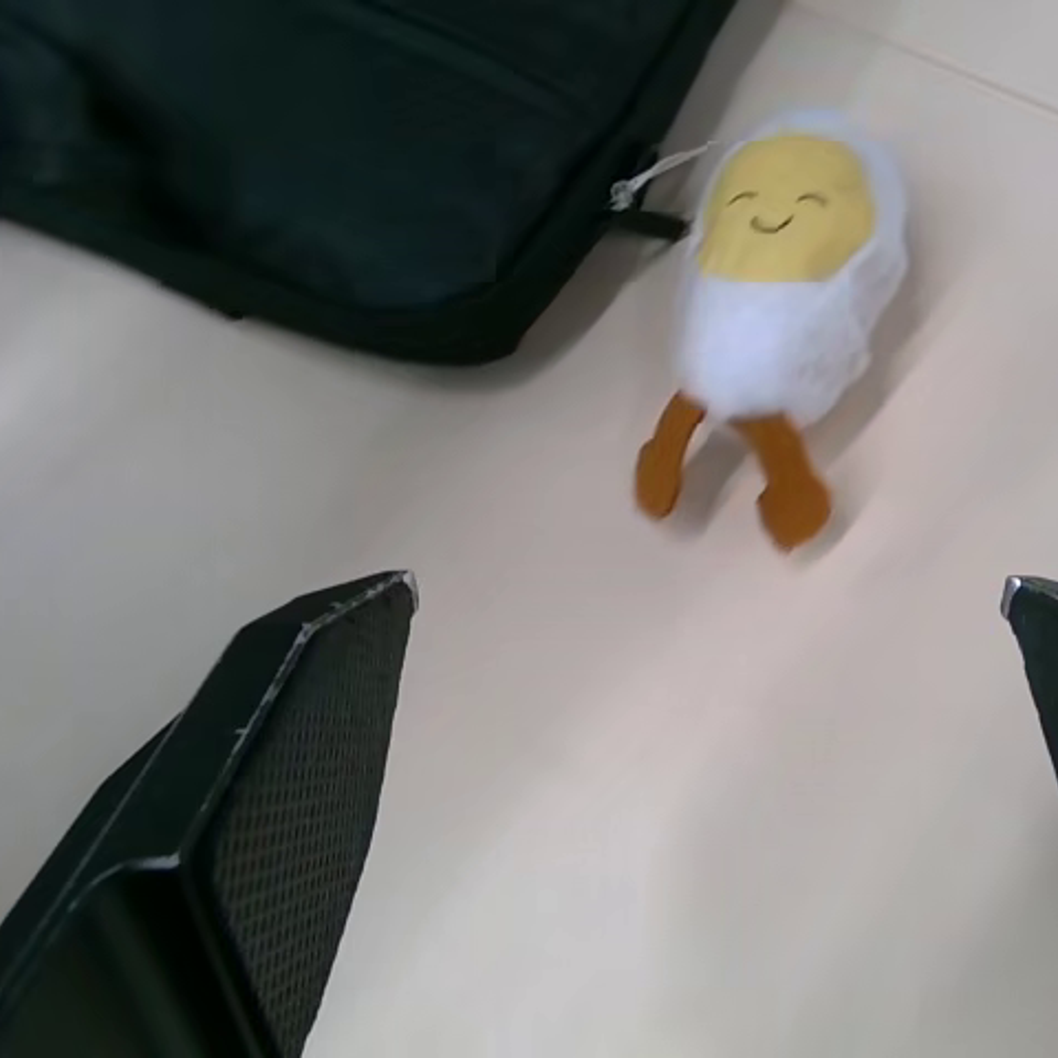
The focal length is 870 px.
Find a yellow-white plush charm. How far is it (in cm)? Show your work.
Position in the image: (801, 225)
Edges: (685, 301), (870, 345)
Size in the image = √((870 - 685)² + (345 - 301)²) = 190 px
Physical size ≈ 4.4 cm
Depth = focal length · physical size / size in the image = 870 · 4.4 / 190 = 20.1 cm
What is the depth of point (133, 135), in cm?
24.6
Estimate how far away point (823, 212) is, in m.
0.20
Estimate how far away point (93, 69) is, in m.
0.26
